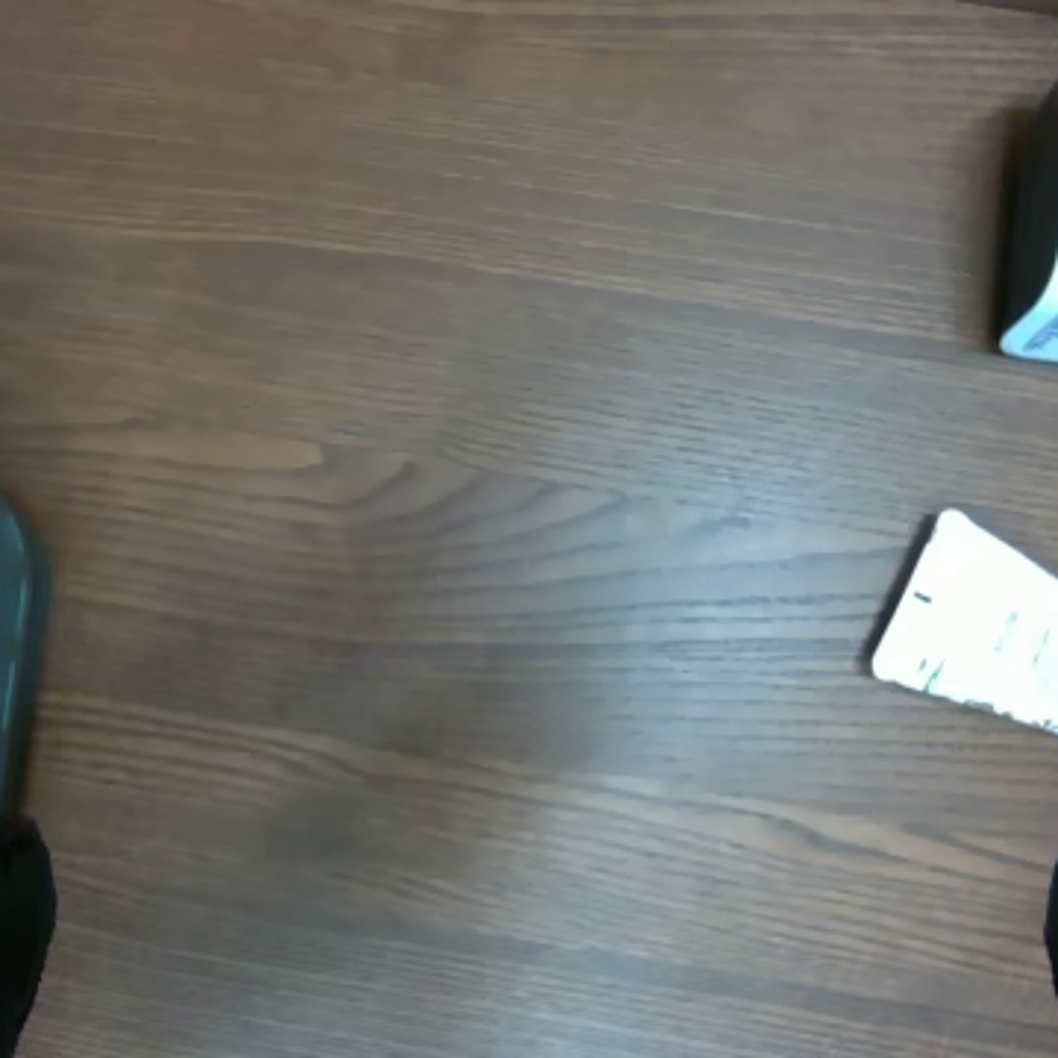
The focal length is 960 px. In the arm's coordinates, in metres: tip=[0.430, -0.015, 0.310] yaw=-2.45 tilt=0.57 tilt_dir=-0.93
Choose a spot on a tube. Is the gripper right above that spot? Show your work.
Tube: pixel (997, 642)
Going straight down, the gripper lands at: (507, 693)
Gap right in the picture ≈ 0.211 m
Gap up in the picture ≈ 0.024 m
Picture right, in the arm's axes = (cos(yaw), sin(yaw)) = (cos(-2.45), sin(-2.45)) = (-0.770, -0.638)
Picture up, in the arm's axes = (-sin(yaw), cos(yaw)) = (0.638, -0.770)
Move = gap right * picture right + gap up * picture up = 0.211 * (-0.770, -0.638) + 0.024 * (0.638, -0.770) = (-0.147, -0.153) m
Target = tip + move = (0.430, -0.015) + (-0.147, -0.153) = (0.283, -0.168) m
Length of the move = sqrt((-0.147)^2 + (-0.153)^2) = 0.212 m
Lined up (within 0.02 m)? 0.212 >= 0.02, so no
